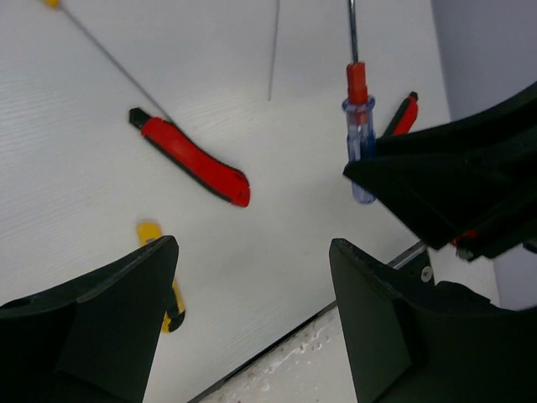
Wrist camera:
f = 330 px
(1) Does a leftward nudge carry the yellow knife seen at (173, 321) away from the centre or toward the centre of the image?
Solution: away from the centre
(2) After turning this image 90 degrees to the right, is the yellow knife seen at (173, 321) in the top or bottom half?
Solution: top
